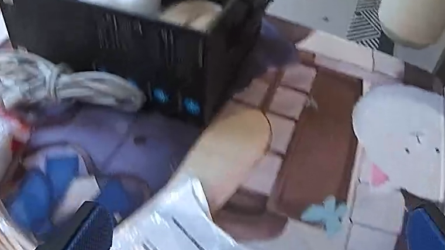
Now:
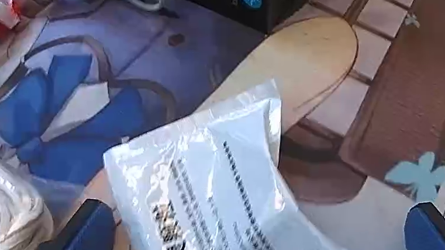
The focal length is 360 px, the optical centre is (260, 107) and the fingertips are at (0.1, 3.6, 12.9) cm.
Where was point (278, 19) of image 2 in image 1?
[211, 116]
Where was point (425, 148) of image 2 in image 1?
[328, 193]
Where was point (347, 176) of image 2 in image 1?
[274, 221]
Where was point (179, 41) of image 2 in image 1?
[142, 141]
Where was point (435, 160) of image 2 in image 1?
[336, 201]
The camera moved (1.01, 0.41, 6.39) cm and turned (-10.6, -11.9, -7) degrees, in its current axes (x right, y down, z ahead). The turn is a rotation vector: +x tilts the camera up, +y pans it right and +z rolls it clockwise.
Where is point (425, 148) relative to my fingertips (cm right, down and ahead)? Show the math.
In image 1: (328, 193)
Lens distortion: too large to triangulate
Estimated depth: about 13.6 cm
Right of the camera: about 6.7 cm
Down from the camera: about 1.7 cm
From the fingertips = (right, down, depth) - fingertips = (6.7, 1.7, 13.6) - (0.1, 3.6, 12.9) = (6.6, -1.9, 0.7) cm
Would closing now pinch that exact spot? no
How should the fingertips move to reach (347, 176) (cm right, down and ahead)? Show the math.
In image 1: (274, 221)
Lens distortion: too large to triangulate
Estimated depth: about 12.9 cm
Right of the camera: about 3.2 cm
Down from the camera: about 2.6 cm
From the fingertips = (right, down, depth) - fingertips = (3.2, 2.6, 12.9) - (0.1, 3.6, 12.9) = (3.1, -1.0, 0.0) cm
Would closing now pinch that exact spot? maybe
